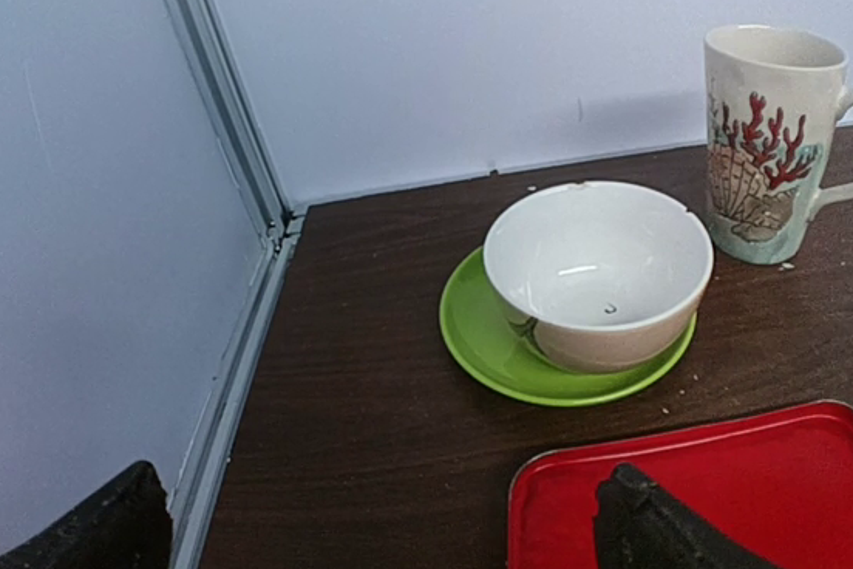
The seashell mug and the green saucer at (489, 350): which one is farther from the gripper's fingertips?
the seashell mug
Along the camera's depth axis, is the dark red tray at (770, 478) closer or farther than the green saucer at (489, 350)?
closer
As pictured, is the dark red tray at (770, 478) to the right or the left of the gripper fingers?
right
In the image, to move the dark red tray at (770, 478) to the seashell mug, is the direction down or up?
up
